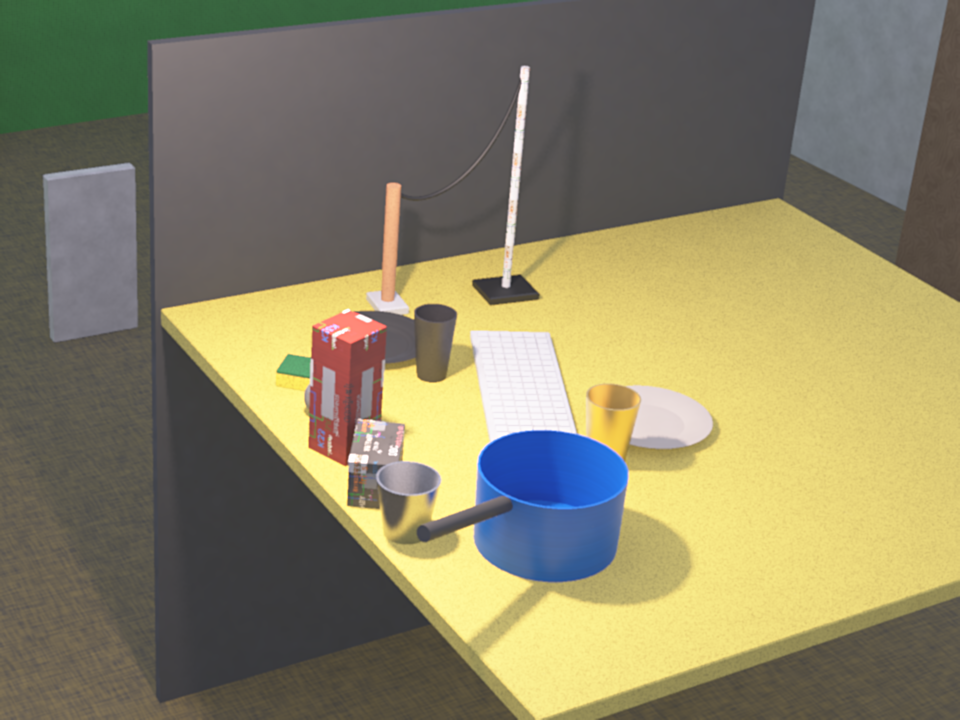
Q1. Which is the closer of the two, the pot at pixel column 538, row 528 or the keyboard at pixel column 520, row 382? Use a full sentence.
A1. When the pot at pixel column 538, row 528 and the keyboard at pixel column 520, row 382 are compared by distance to the camera, the closer is the pot.

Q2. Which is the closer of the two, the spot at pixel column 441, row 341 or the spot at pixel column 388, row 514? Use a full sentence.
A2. When the spot at pixel column 441, row 341 and the spot at pixel column 388, row 514 are compared by distance to the camera, the closer is the spot at pixel column 388, row 514.

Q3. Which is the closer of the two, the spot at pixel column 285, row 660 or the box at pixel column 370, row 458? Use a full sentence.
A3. When the spot at pixel column 285, row 660 and the box at pixel column 370, row 458 are compared by distance to the camera, the closer is the box at pixel column 370, row 458.

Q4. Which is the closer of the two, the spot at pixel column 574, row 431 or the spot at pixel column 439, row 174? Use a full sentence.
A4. When the spot at pixel column 574, row 431 and the spot at pixel column 439, row 174 are compared by distance to the camera, the closer is the spot at pixel column 574, row 431.

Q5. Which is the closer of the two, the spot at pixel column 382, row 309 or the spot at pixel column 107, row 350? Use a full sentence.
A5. When the spot at pixel column 382, row 309 and the spot at pixel column 107, row 350 are compared by distance to the camera, the closer is the spot at pixel column 382, row 309.

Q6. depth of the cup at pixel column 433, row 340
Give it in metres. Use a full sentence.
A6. Along the camera's viewing axis, the cup at pixel column 433, row 340 is 2.73 m out.

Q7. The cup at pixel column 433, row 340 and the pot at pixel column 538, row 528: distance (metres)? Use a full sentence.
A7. distance from the cup at pixel column 433, row 340 to the pot at pixel column 538, row 528 is roughly 0.53 m

